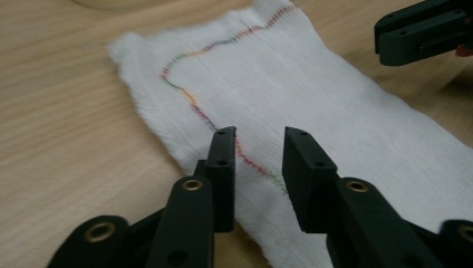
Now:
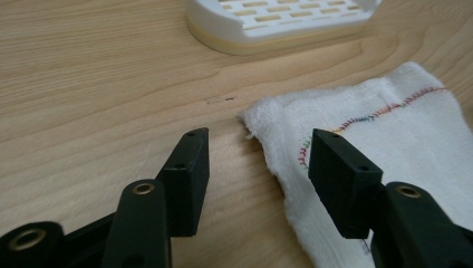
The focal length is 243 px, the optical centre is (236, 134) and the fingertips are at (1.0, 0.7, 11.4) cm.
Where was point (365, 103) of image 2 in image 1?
[229, 29]
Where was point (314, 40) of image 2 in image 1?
out of view
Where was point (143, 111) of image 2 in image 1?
[14, 61]
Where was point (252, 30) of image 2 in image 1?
out of view
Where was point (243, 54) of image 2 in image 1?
[118, 7]
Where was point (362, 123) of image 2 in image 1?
[225, 45]
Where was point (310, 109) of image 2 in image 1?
[175, 39]
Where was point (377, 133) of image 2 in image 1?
[238, 50]
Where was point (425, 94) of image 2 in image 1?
[281, 14]
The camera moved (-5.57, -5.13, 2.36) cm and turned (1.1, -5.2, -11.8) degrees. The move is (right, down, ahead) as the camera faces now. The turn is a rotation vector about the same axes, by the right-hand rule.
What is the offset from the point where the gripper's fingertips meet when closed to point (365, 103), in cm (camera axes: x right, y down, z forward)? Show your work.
Match in image 1: (229, 29)
Lens distortion: small
Without the rotation = (229, 29) rotated by (-1.1, 5.2, 11.8) degrees = (272, 37)
Shift in x = 272 − 365 = -93 px
Pixels from centre = 272 − 236 = 36 px
Depth = (focal length × move right − pixels from centre × move ahead) / shift = (243 × (-5.57) − 36 × 2.36) / (-93) = (-1353.51 − 84.96) / (-93) = -1438.47 / (-93) = 15.5 cm
Right of the camera = (x − centre x) × depth / focal length = (365 − 236) × 15.5 / 243 = 8.2 cm
Down from the camera = (y − centre y) × depth / focal length = (103 − 134) × 15.5 / 243 = -2.0 cm
From the fingertips = (right, down, depth) − fingertips = (8.2, -2.0, 15.5) − (1.0, 0.7, 11.4) = (7.2, -2.7, 4.1) cm
Between the fingers? no
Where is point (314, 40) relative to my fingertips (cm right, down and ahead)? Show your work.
Match in image 1: out of view, so can't triangulate
Depth ≈ 18.8 cm
Right of the camera = (x − centre x) × depth / focal length = (314 − 236) × 18.8 / 243 = 6.0 cm
Down from the camera = (y − centre y) × depth / focal length = (40 − 134) × 18.8 / 243 = -7.3 cm
From the fingertips = (right, down, depth) − fingertips = (6.0, -7.3, 18.8) − (1.0, 0.7, 11.4) = (5.0, -8.0, 7.4) cm
Between the fingers? no
